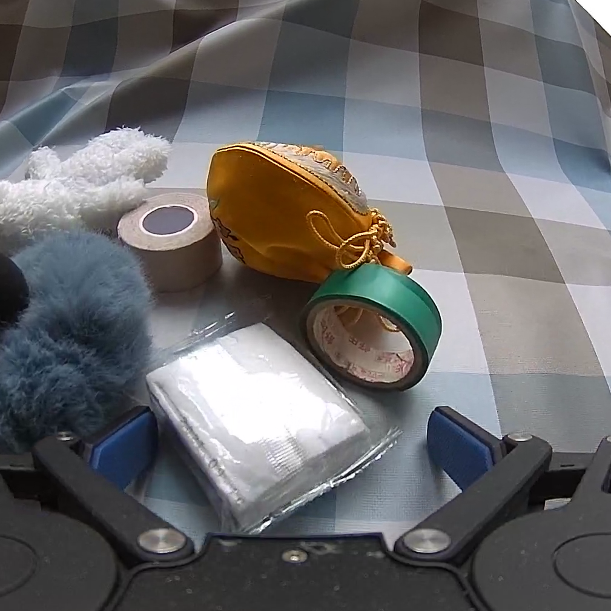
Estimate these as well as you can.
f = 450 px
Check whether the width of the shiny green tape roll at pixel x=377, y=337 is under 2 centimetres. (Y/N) N
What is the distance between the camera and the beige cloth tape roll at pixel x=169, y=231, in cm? Looks like 19.5 centimetres.
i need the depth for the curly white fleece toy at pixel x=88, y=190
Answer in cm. That's 19.6 centimetres.
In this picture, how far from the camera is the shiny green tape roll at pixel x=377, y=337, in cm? Roughly 17.6 centimetres.
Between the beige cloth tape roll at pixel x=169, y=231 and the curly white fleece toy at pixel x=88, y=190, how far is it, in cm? Straight line: 4.8 centimetres.
